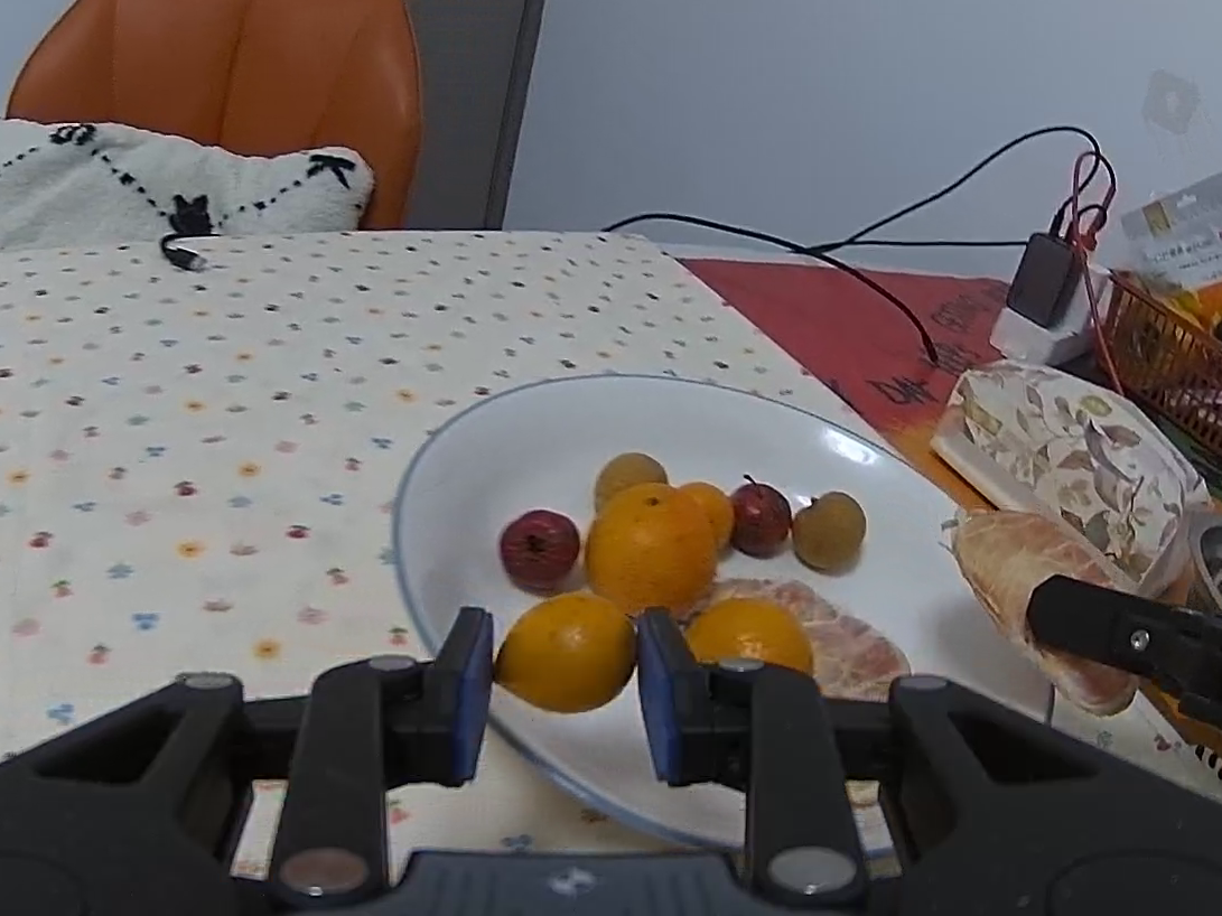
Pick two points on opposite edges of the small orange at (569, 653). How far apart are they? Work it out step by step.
True span ≈ 2.3 cm
Endpoints: (537, 705), (604, 599)
Span in pixels = √((604 − 537)² + (705 − 599)²) = 125 px
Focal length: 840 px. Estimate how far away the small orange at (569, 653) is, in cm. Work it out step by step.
Depth = focal length × true span ÷ span in pixels = 840 × 2.3 ÷ 125 = 15.5 cm
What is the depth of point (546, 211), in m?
1.688
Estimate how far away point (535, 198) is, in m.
1.725
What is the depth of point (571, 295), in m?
0.472
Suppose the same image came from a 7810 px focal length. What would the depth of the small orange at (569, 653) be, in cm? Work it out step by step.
Depth = focal length × true span ÷ span in pixels = 7810 × 2.3 ÷ 125 = 143.7 cm
